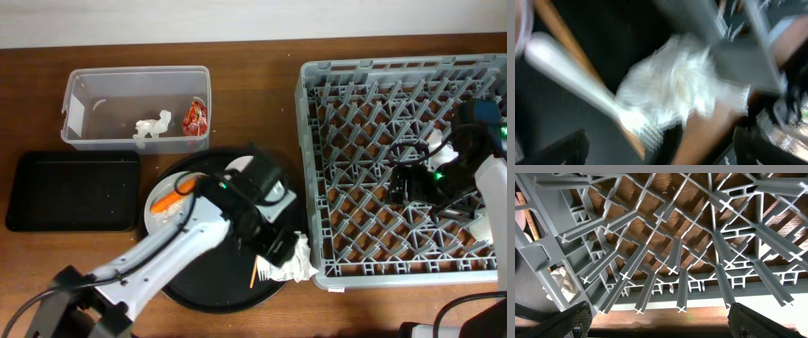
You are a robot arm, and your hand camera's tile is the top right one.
What's the z-distance of the napkin at pixel [675, 87] from the camera?
It's about 5.9 inches away.

The white fork at pixel [570, 78] is how far from the camera?
The camera is 5.9 inches from the white fork at pixel [570, 78].

Could you estimate how far point [597, 134] is from the camera?
Point [597, 134] sits about 6.9 inches away.

Camera-to-point [687, 135] range?
Approximately 9.1 inches.

Judging from the image, how far is the napkin at pixel [675, 87] from the white fork at pixel [570, 78]?
They're about 4.2 inches apart.

